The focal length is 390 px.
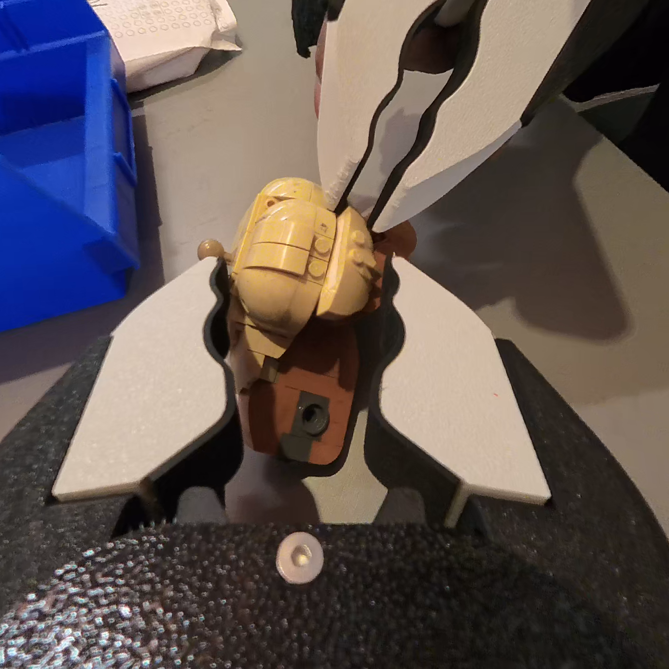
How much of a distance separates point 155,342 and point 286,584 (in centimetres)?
5.7

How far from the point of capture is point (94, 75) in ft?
0.70

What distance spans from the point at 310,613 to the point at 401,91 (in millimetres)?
320

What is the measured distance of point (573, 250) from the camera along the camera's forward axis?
0.693 feet

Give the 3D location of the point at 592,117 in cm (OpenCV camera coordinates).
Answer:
(24.7, -21.1, 37.2)

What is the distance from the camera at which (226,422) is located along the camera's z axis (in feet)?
0.23

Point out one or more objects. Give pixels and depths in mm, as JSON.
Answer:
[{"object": "counter", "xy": [594, 331], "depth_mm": 190}, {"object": "tan-and-brown brick model", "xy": [294, 291], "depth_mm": 119}]

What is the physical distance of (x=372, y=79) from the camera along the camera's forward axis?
0.11 meters

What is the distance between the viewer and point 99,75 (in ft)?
0.70

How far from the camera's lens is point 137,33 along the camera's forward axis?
26.8cm

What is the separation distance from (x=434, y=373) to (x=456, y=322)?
0.02 metres

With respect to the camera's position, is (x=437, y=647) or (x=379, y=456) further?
(x=379, y=456)

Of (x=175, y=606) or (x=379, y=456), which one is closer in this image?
(x=175, y=606)

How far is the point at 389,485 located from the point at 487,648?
0.03 m

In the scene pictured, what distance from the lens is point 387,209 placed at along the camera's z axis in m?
0.13

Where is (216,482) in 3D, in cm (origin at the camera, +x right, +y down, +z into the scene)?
(-2.3, 2.8, 7.6)

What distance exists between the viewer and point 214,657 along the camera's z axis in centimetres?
4.4
